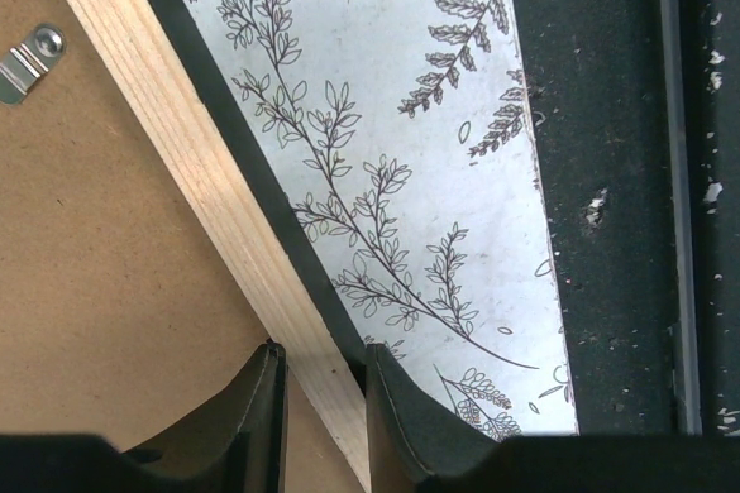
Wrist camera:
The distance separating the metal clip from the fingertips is 0.100 metres.
